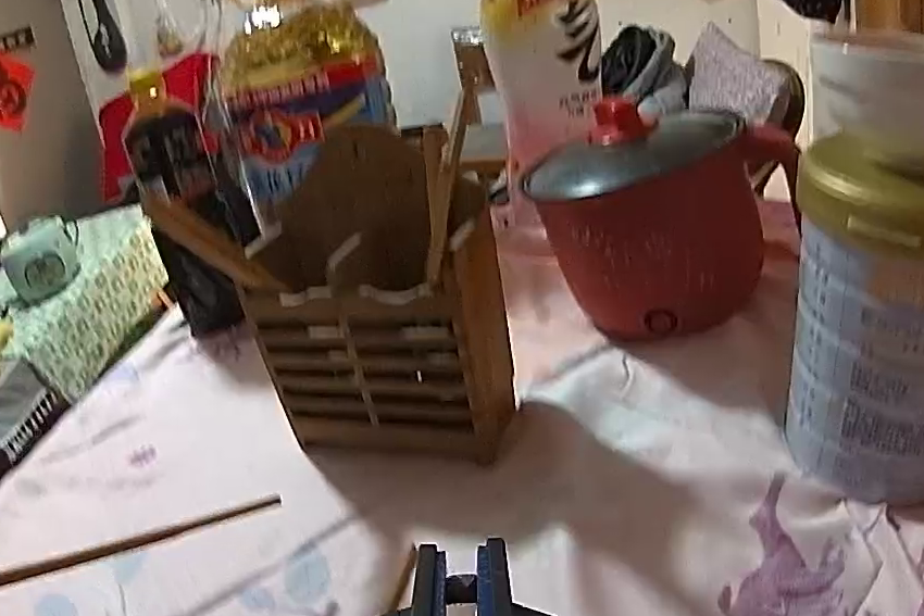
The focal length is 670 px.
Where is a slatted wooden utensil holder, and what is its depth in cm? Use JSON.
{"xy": [410, 373], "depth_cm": 38.4}
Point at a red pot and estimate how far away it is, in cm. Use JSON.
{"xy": [646, 211], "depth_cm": 39.6}
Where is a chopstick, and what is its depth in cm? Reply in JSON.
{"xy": [192, 525], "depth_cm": 40.3}
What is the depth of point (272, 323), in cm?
39.4
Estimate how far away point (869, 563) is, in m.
0.283
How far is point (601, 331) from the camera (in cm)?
50.3
